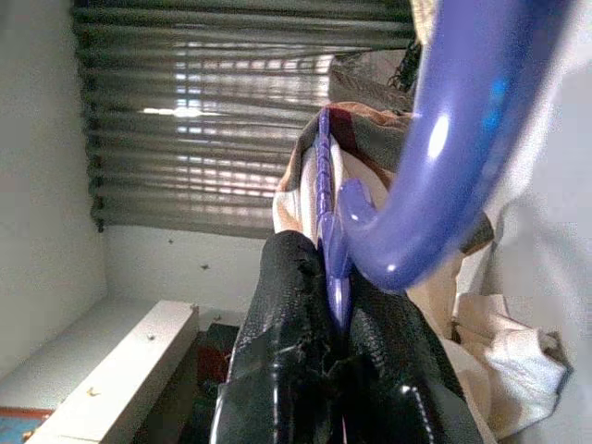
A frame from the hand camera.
> I'm trying to tell which is farther from the camera, the point at (x=341, y=314) or the point at (x=518, y=426).
The point at (x=518, y=426) sits farther back.
> The point at (x=557, y=314) — depth?
Close to 0.197 m.
> What's the distance from my viewpoint to the point at (x=402, y=197)?
Its depth is about 0.054 m.
> How far is the point at (x=539, y=330) from me, looking through this camera?
Close to 0.203 m.
